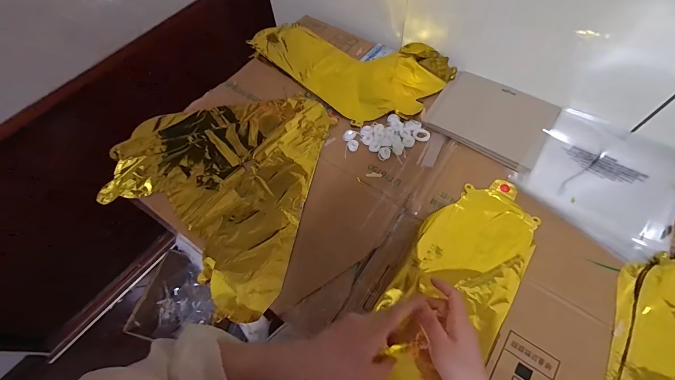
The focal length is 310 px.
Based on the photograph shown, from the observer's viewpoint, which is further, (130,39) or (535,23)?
(130,39)

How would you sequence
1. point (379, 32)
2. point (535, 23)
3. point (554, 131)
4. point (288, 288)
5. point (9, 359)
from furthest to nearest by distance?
point (9, 359) → point (379, 32) → point (554, 131) → point (535, 23) → point (288, 288)

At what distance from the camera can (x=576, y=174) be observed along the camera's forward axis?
0.527m

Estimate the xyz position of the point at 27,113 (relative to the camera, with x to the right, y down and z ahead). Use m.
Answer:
(-0.673, -0.166, 0.681)

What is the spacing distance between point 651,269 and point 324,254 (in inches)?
18.44

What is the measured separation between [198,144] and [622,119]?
76.9 centimetres

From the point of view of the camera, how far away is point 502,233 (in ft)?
1.591

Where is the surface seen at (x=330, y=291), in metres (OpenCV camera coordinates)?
(-0.011, 0.151, 0.468)

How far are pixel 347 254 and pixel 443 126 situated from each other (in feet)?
0.972

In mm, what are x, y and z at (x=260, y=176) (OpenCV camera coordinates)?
(-136, -24, 550)

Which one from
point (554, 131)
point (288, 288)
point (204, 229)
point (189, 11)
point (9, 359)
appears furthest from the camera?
point (9, 359)

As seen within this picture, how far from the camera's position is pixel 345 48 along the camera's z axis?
28.20 inches

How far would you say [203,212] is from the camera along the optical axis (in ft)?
1.761

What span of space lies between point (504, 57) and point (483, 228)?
366 mm

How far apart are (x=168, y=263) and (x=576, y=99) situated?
1.134 meters

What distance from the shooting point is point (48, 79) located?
64.2 centimetres

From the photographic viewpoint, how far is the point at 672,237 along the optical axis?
46.3cm

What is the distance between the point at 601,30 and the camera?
0.523m

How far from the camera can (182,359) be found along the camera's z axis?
33.8cm

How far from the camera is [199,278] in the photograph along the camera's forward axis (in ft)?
1.591

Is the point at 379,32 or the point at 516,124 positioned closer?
the point at 516,124

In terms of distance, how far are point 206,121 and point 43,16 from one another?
0.335 meters
